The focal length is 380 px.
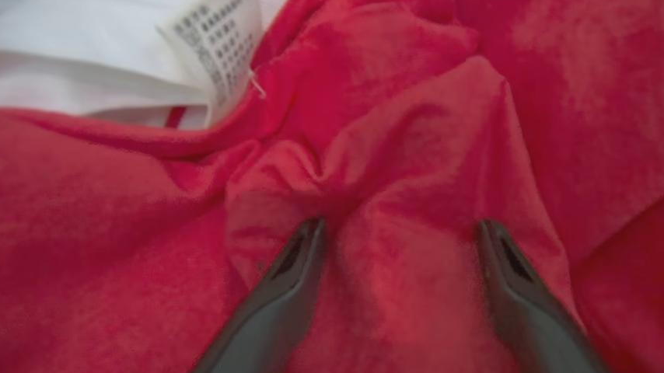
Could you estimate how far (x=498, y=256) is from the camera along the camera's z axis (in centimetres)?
8.6

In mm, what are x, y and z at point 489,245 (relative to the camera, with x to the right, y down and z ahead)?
(39, 15, 90)

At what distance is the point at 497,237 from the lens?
0.302 ft

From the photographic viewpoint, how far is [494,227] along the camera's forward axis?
0.310 ft

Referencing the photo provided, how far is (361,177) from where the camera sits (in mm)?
100

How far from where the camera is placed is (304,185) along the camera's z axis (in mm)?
105

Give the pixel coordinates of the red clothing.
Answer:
(593, 99)

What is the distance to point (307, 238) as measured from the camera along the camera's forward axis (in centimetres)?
10.2

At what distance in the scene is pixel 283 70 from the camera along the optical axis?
11.7 cm

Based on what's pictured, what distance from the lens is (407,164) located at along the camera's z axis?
10.1 cm
